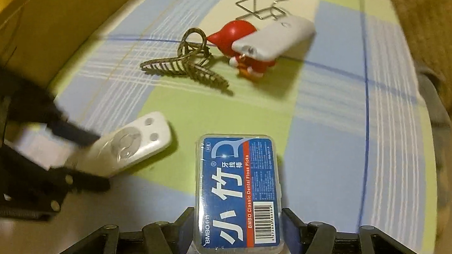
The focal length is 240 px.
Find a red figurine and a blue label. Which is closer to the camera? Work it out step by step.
Red figurine: pixel (236, 29), depth ≈ 21.4 cm
Blue label: pixel (238, 208), depth ≈ 13.0 cm
Compare the depths: 13.0 < 21.4
Closer to the camera: blue label
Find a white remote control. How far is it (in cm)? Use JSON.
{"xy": [147, 136], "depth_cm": 19.4}
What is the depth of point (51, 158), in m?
0.205
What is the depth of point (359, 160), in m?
0.193
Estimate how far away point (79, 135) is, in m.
0.178
